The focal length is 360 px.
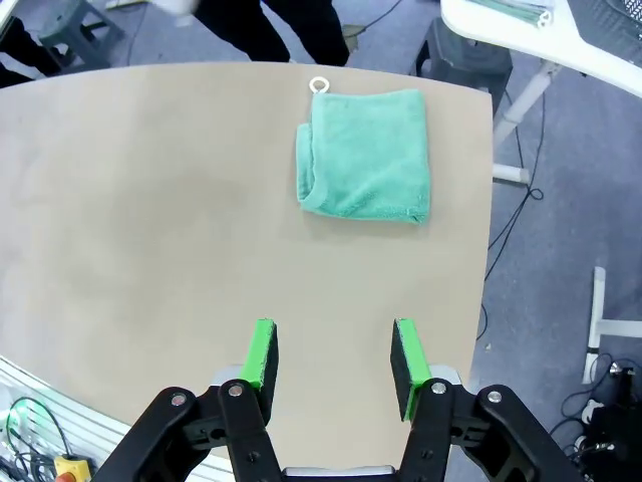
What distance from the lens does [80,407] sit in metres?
0.612

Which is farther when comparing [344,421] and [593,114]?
[593,114]

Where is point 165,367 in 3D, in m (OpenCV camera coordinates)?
(-0.227, 0.168, 0.470)

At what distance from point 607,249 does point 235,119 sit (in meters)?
1.640

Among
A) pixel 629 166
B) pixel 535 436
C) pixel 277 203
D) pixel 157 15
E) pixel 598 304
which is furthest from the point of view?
pixel 157 15

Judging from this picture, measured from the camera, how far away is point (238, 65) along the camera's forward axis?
53.3cm

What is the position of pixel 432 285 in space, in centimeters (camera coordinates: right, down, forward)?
(14.4, 4.6, 45.8)

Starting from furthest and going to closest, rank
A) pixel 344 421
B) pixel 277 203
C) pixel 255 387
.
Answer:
pixel 277 203 → pixel 344 421 → pixel 255 387

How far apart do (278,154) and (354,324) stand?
0.259 m

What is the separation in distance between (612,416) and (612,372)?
0.849ft

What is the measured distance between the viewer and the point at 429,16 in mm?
1510

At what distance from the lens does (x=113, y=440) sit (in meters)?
0.597

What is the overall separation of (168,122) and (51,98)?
0.350 metres

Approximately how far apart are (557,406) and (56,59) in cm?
307.7

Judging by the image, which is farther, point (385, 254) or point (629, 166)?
point (629, 166)

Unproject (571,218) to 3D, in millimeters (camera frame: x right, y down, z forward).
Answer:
(1090, -141, 1326)

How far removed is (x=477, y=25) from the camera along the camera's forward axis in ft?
1.706

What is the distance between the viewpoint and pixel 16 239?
0.526m

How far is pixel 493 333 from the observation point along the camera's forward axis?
1.290 meters

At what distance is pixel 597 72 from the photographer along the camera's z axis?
495 mm

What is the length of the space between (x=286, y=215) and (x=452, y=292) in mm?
245

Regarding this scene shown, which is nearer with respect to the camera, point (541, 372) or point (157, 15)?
point (541, 372)

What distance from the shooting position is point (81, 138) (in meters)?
0.541
